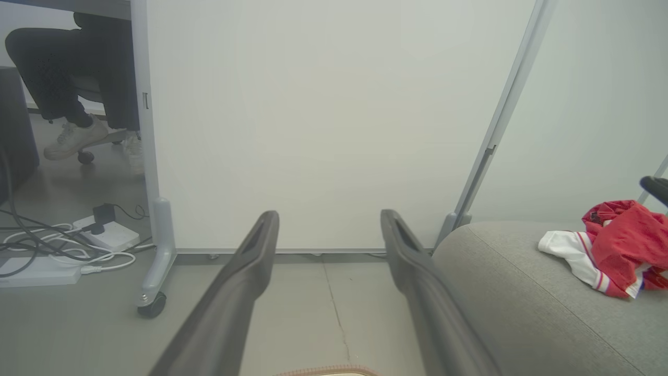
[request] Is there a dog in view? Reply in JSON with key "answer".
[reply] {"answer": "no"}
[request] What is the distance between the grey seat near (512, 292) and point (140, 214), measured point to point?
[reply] About 1.19 m.
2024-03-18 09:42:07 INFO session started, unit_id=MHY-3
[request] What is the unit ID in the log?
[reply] The unit ID is MHY-3.
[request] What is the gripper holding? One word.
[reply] Nothing
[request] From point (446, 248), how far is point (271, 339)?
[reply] About 0.48 m.
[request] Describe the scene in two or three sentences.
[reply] A large white panel on a wheeled metal frame stands on a grey floor in front of the open gripper. A grey upholstered seat with a red and white garment on it is at the right. At the left are white power strips and tangled cables, with a seated person's legs and white shoes behind them.
